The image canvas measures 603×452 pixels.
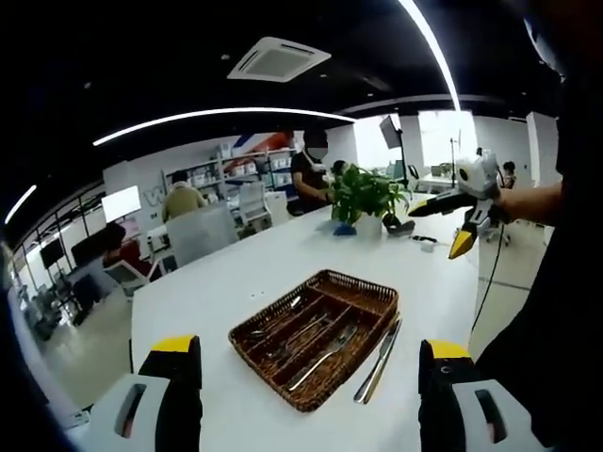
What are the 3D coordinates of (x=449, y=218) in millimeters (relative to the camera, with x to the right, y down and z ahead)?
(836, -163, 1005)

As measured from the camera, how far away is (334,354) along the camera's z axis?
36.6 cm

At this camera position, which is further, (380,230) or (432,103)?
(432,103)

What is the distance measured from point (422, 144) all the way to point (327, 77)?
302.8cm

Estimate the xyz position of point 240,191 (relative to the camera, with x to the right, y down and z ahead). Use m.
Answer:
(-1.027, -0.764, 2.625)

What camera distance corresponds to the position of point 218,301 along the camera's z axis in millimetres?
597

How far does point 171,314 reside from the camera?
54.2 cm

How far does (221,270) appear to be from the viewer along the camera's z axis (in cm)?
81.3

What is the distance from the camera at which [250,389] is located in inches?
11.92

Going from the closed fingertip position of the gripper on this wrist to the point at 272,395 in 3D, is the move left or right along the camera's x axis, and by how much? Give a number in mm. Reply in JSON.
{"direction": "left", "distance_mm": 73}

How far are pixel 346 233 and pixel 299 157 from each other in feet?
3.37

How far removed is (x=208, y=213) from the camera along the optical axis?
1.18 metres

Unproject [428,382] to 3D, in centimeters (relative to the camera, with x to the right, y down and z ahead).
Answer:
(5.3, 6.3, 6.4)

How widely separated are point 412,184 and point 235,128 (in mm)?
4589

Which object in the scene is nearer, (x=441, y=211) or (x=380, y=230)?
(x=441, y=211)

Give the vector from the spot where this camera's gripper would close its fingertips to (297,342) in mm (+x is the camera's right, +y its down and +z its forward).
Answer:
(-33, 167, 287)

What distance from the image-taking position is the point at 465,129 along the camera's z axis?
3.09m

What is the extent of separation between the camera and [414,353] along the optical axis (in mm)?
326

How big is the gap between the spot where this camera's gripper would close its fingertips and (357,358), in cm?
27.6

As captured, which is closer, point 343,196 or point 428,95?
point 343,196

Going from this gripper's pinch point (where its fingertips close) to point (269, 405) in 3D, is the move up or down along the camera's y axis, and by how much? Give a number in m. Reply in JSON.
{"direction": "down", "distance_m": 0.239}

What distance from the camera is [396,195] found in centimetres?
82.9

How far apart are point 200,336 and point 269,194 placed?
288.3 cm

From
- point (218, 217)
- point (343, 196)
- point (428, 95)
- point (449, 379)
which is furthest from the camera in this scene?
point (428, 95)

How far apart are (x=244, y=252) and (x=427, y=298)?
842mm

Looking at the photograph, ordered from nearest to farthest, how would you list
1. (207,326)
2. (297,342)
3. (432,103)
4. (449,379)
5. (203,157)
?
(449,379) < (297,342) < (207,326) < (432,103) < (203,157)

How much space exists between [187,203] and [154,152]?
3.44 metres
